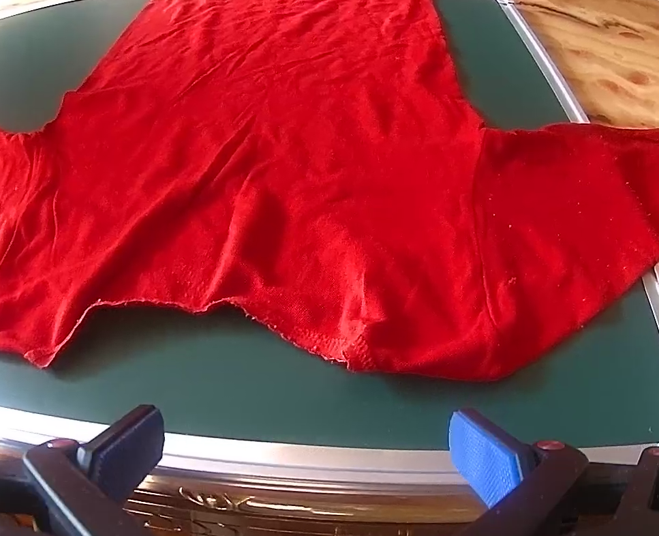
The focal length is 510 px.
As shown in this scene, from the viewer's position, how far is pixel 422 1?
1.721 ft

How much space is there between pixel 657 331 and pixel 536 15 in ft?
1.62

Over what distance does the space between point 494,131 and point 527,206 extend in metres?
0.06

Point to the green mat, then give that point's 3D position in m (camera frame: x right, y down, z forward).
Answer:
(182, 386), at (-0.068, 0.055, 0.225)

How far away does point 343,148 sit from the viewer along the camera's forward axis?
333 mm

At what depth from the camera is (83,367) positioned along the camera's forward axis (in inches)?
9.03

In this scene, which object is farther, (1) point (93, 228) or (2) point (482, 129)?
(2) point (482, 129)

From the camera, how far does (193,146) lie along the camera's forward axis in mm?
337

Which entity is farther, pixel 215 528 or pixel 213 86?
pixel 213 86

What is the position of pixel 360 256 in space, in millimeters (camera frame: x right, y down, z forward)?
(16, -6, 266)

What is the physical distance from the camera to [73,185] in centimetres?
31.2

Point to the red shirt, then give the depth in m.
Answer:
(278, 174), 0.315 m

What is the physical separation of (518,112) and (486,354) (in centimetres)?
24.4

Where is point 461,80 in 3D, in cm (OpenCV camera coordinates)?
(11.4, -16.4, 40.9)

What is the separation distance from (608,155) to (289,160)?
0.786 feet

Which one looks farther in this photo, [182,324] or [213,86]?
[213,86]

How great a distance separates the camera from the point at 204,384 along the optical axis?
0.23m

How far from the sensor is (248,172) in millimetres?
316

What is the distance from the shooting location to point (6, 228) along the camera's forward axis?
11.09 inches
